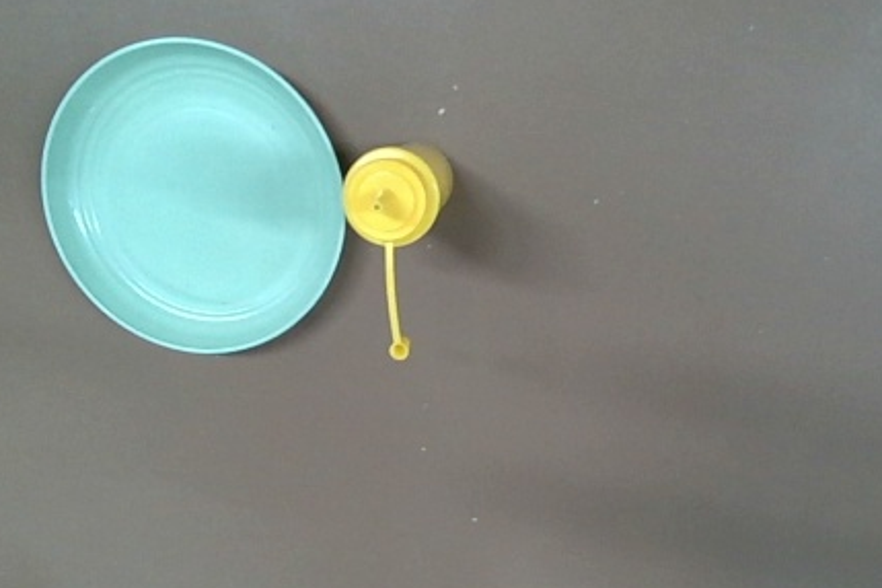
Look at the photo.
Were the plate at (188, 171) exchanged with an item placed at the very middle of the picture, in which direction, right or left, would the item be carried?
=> left
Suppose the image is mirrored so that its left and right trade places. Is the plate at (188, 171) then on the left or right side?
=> right
